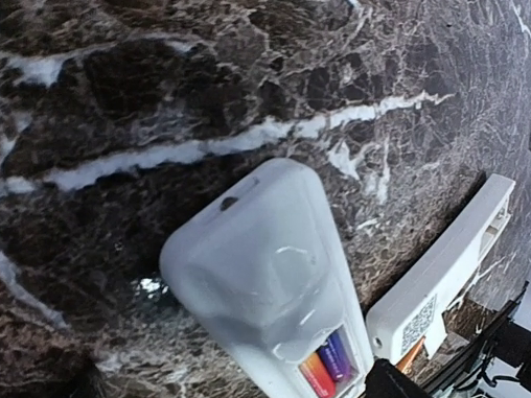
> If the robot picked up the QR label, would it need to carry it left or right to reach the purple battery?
Left
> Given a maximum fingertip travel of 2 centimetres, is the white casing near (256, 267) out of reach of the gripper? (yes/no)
Yes
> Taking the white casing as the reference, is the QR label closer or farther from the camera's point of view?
Farther
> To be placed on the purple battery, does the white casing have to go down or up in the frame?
Down
